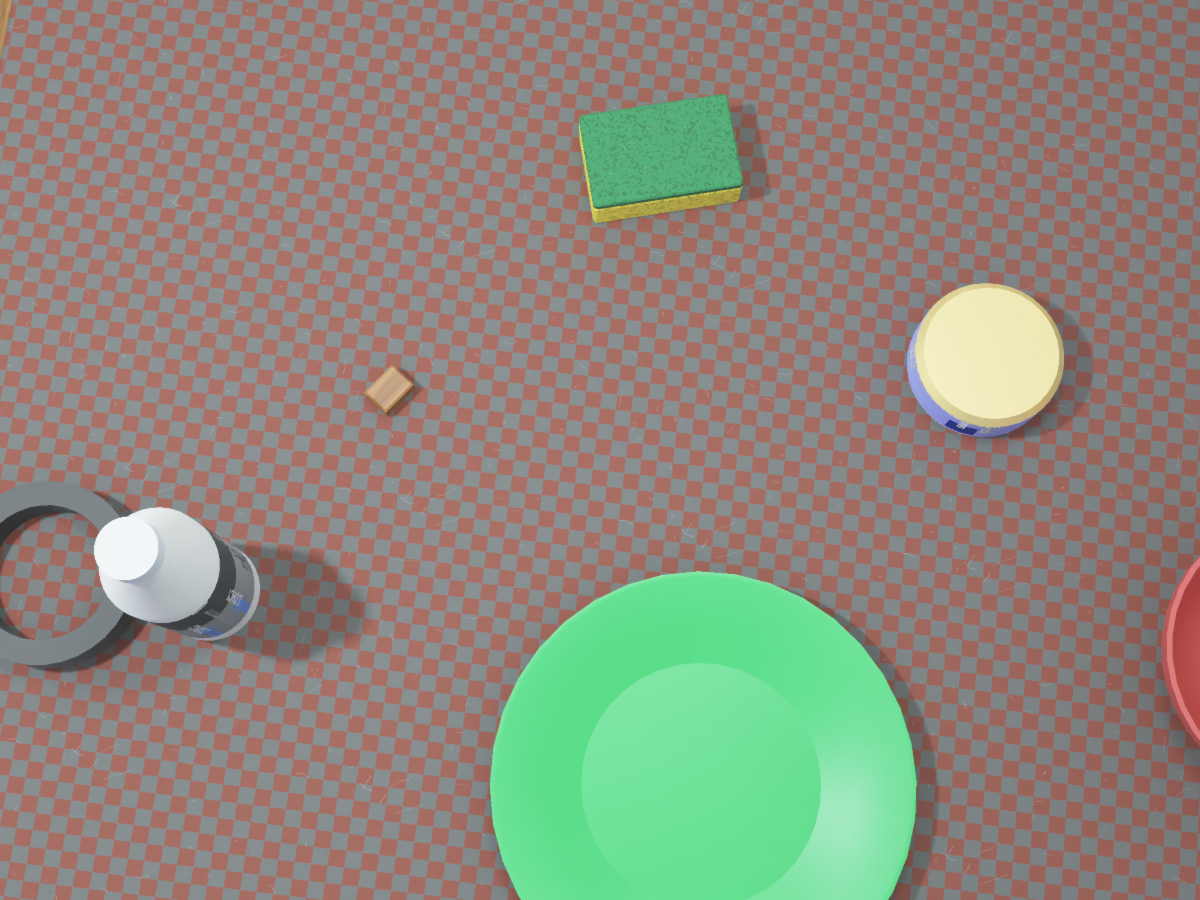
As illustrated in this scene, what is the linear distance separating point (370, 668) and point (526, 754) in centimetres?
10.3

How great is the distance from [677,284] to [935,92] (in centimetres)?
20.1

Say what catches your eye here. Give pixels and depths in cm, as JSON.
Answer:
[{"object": "plate", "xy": [702, 753], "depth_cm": 91.5}]

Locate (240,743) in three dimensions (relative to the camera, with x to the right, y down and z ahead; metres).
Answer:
(-0.202, 0.165, 0.919)

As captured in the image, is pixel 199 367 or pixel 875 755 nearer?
pixel 875 755

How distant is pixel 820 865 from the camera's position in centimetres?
89.9

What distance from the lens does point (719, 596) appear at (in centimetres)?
91.9

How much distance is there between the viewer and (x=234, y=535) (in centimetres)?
94.3

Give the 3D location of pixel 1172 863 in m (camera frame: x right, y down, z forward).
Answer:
(0.318, 0.230, 0.908)

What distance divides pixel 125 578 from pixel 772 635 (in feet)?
1.172

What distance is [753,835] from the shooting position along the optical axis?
0.906 m

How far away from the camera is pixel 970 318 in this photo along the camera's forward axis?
0.934 m

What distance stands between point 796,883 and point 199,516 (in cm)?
39.7

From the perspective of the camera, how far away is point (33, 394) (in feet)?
3.148

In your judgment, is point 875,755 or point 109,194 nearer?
point 875,755

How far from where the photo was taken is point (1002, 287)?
3.084 ft

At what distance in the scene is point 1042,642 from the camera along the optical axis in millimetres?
932
